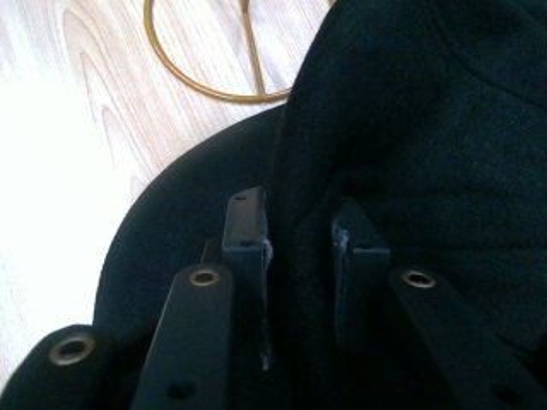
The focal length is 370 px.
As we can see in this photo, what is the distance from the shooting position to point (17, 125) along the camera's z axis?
260 mm

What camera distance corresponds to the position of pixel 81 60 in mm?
277

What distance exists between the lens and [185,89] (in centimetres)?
28.5

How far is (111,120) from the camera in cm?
27.1

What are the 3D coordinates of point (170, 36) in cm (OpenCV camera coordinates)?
(-8.3, -13.5, 29.2)

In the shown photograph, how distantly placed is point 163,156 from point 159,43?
94 millimetres

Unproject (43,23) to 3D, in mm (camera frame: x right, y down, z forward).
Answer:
(-179, -142, 278)

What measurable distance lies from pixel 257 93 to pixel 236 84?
0.02 metres

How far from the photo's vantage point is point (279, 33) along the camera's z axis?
309mm

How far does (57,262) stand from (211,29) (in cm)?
21.3

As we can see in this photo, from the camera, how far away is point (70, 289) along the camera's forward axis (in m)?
0.24

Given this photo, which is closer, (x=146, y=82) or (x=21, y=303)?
(x=21, y=303)

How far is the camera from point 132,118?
0.899ft

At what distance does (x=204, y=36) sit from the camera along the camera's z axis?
0.30 meters

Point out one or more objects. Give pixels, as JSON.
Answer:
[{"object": "cap", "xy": [472, 128]}]

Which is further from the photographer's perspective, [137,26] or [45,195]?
[137,26]

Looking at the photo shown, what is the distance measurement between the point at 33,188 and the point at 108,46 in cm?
12.3
